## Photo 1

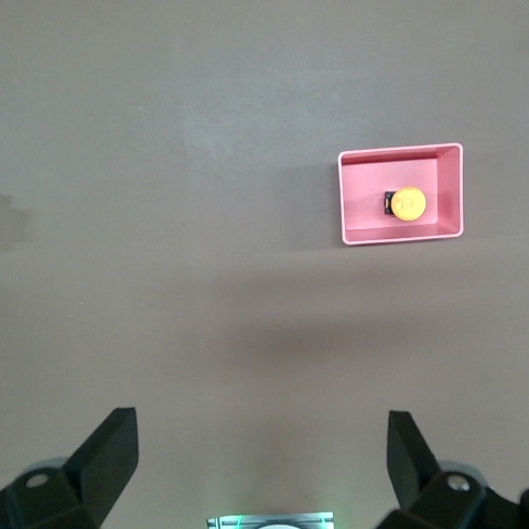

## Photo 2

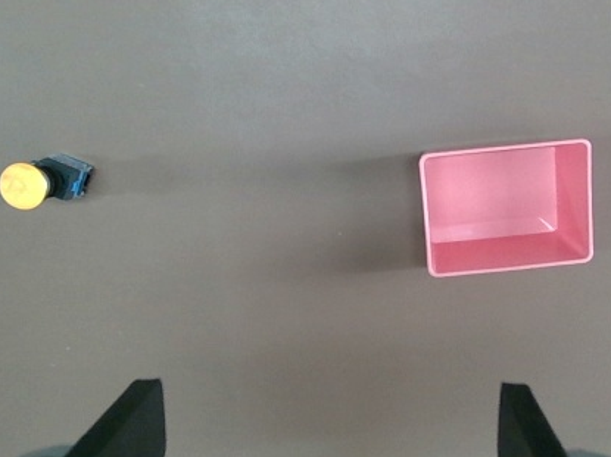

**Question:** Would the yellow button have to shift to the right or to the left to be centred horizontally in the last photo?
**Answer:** right

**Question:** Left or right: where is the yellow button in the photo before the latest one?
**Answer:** right

